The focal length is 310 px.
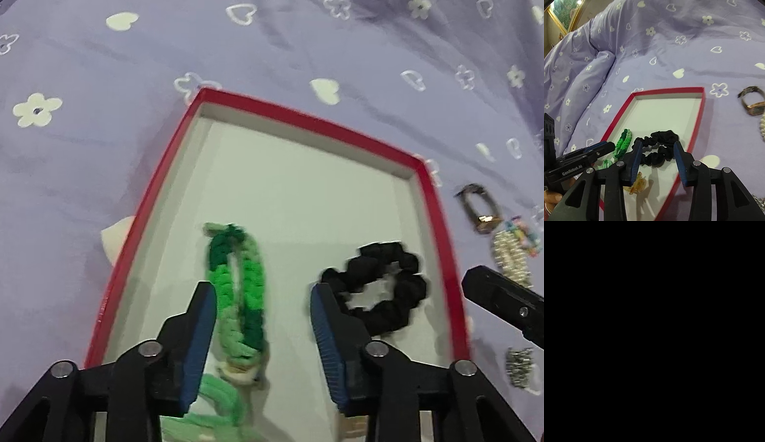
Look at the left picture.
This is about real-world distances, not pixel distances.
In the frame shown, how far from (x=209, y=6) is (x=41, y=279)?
337 mm

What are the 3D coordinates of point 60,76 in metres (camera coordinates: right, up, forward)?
(-0.185, 0.127, 0.201)

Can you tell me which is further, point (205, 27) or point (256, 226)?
point (205, 27)

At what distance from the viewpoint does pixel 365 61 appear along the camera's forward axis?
1.107ft

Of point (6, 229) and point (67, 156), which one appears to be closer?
point (6, 229)

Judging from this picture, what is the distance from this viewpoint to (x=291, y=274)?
186 millimetres

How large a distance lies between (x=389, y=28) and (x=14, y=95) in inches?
18.57

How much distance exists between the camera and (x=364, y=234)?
0.724 feet

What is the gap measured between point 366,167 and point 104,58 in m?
0.265

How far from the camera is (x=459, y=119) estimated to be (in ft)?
1.160

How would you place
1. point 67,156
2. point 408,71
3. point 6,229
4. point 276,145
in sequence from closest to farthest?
point 6,229 < point 67,156 < point 276,145 < point 408,71

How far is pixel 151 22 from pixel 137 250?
10.39 inches

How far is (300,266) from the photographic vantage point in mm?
191

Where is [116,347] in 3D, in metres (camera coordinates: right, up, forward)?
(-0.074, -0.062, 0.125)

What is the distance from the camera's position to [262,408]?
13.7 centimetres

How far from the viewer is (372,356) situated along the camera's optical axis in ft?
0.243

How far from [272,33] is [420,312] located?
0.324 metres

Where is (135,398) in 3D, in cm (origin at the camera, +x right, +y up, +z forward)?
(-3.2, -4.2, 5.8)

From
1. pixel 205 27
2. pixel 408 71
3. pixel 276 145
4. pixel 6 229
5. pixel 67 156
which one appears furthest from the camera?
pixel 408 71

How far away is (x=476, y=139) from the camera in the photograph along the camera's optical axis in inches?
13.77

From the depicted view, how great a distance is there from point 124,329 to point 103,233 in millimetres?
58

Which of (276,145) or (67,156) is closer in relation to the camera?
(67,156)

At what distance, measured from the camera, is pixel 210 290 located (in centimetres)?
11.6
